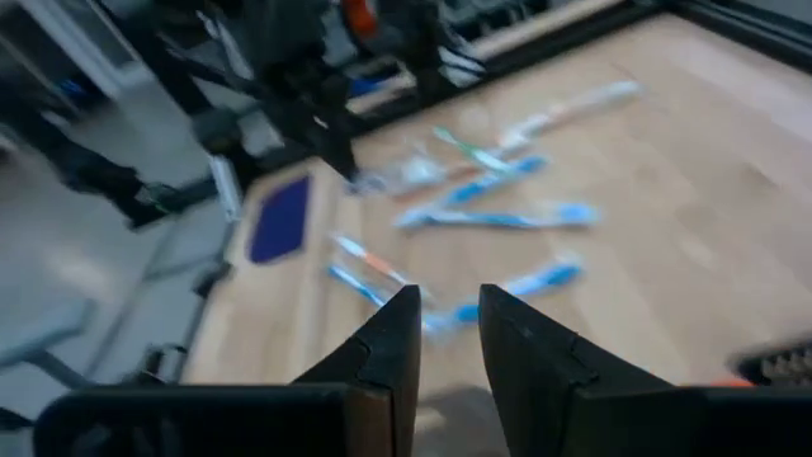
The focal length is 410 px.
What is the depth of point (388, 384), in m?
0.06
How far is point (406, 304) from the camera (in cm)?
9.1
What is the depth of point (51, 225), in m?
3.81
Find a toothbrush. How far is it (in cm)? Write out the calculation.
Pixel: (525, 165)
Endpoints: (396, 225), (542, 157)
Size in the image = sqrt((542 - 396)^2 + (225 - 157)^2) = 161 px
True size ≈ 18.8 cm
Distance from the camera = focal length * true size / size in the image = 410 * 18.8 / 161 = 47.9 cm
